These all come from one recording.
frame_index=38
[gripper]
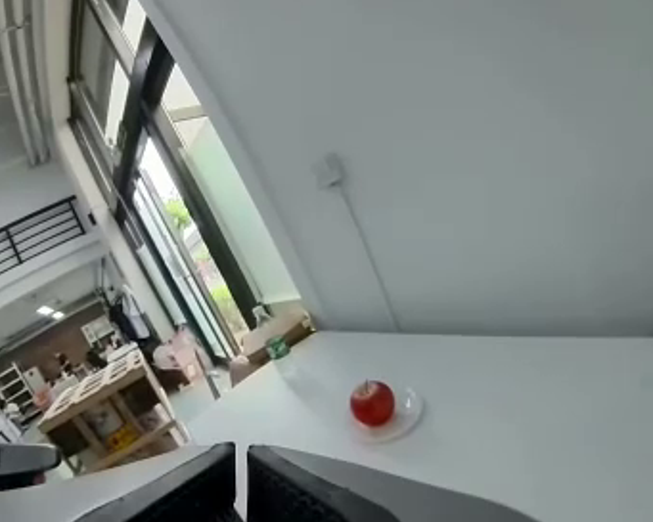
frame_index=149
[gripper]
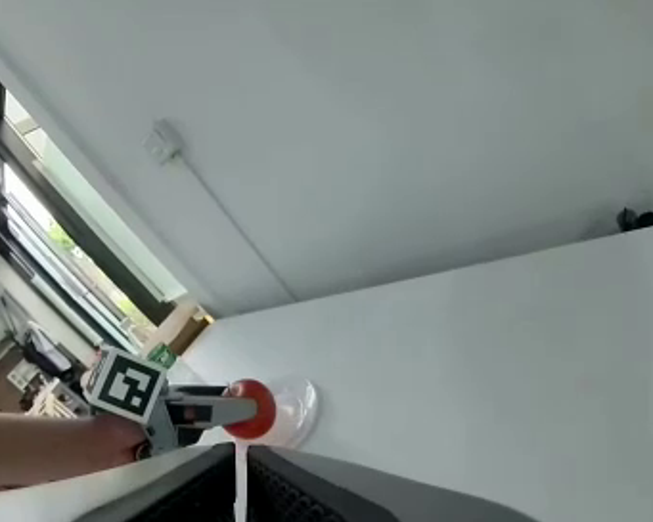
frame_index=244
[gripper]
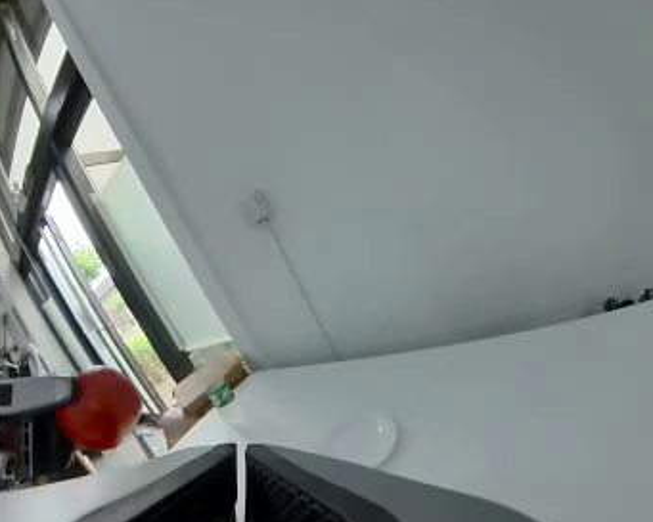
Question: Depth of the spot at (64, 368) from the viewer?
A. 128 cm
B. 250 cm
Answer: B

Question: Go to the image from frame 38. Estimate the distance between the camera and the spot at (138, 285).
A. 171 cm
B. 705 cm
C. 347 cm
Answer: C

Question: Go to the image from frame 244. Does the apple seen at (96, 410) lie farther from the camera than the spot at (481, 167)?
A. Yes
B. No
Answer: B

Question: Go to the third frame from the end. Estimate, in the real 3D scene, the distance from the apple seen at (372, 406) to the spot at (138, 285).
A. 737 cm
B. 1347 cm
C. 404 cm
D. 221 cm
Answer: C

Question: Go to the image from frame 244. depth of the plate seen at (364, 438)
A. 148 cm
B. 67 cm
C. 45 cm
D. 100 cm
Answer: C

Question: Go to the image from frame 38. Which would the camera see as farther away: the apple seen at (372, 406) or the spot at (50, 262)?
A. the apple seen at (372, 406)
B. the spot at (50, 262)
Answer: B

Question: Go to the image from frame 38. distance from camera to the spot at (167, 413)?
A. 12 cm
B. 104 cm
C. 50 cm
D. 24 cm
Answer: B

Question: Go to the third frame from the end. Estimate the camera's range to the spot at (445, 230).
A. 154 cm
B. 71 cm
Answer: B

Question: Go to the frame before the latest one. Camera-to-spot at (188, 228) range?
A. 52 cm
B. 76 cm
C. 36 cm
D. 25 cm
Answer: B

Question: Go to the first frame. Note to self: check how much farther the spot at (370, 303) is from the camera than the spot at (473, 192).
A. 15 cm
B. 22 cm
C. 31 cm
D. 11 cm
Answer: C

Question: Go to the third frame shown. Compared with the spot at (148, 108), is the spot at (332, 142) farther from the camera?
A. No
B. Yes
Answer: A

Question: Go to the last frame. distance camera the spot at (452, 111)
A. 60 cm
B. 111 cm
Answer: A

